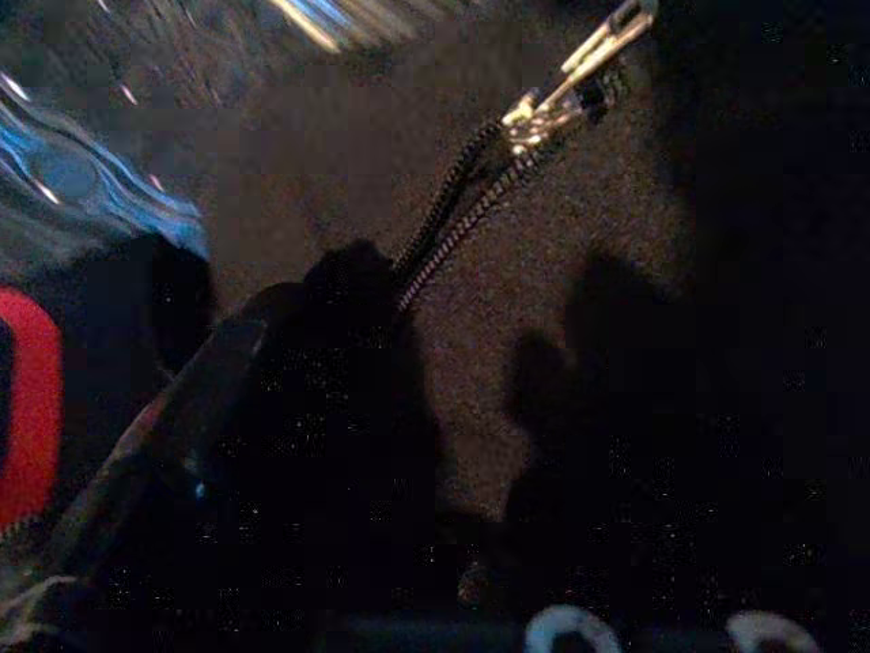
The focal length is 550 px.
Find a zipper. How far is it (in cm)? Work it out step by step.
Location: (533, 128)
Edge pixels: (490, 121), (539, 171)
Apparent size = sqrt((539 - 490)^2 + (171 - 121)^2) = 70 px
True size: about 1.1 cm
Depth = focal length * true size / apparent size = 550 * 1.1 / 70 = 8.6 cm
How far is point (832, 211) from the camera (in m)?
0.070
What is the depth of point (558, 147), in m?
0.088
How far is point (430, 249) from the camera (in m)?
0.097
